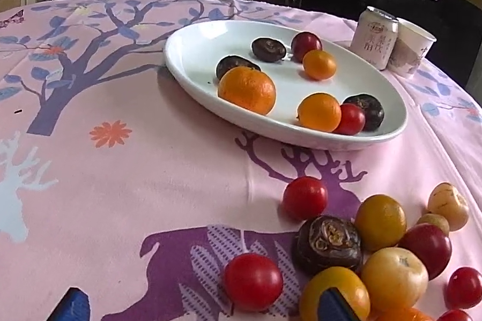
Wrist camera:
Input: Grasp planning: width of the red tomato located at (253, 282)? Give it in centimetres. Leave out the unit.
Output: 3.1
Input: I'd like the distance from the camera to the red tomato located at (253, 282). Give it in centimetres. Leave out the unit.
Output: 15.6
